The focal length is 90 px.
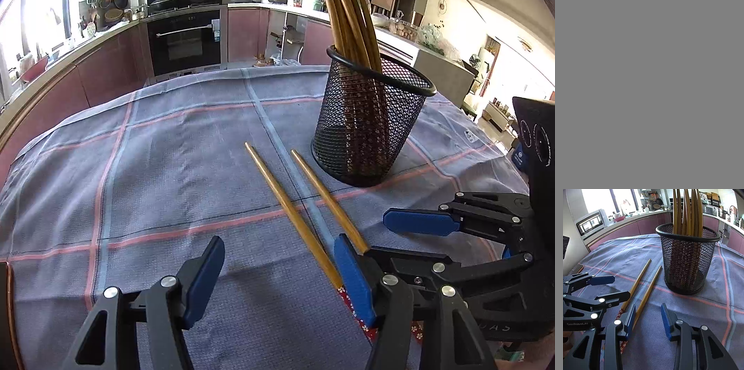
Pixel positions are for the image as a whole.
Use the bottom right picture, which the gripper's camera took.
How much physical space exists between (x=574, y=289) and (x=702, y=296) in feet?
0.752

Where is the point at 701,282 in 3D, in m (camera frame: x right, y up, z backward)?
(0.079, -0.004, -0.126)

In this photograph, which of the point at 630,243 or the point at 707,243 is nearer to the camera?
the point at 707,243

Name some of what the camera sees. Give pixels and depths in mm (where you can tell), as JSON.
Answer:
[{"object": "blue-grey checked cloth", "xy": [716, 293], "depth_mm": 126}, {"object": "black mesh holder", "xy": [686, 264]}]

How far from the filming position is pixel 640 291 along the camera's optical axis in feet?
0.520

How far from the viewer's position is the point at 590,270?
0.822ft

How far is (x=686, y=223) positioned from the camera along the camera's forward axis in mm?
111

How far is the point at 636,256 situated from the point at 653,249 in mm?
59

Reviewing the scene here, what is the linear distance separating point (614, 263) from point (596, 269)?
0.241 feet

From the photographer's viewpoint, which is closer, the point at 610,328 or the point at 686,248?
the point at 610,328

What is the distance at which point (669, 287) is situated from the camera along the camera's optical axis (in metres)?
0.153

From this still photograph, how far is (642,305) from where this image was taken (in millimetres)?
135

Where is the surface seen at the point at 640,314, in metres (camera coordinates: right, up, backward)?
(-0.020, -0.055, -0.127)

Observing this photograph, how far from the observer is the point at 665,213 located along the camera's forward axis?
68.06 inches

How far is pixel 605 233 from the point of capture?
624 mm

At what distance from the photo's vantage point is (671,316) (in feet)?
0.286

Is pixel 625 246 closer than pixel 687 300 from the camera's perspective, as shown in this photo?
No

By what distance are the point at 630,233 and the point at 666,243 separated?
102.5 centimetres
